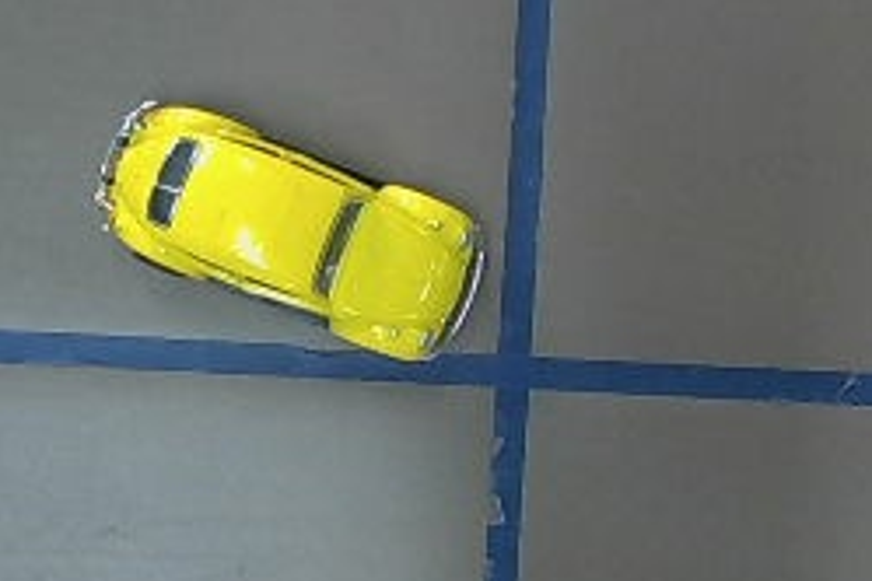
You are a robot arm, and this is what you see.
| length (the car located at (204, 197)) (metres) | 0.114 |
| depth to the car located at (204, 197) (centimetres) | 45.1 |
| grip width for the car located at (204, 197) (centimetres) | 4.1 |
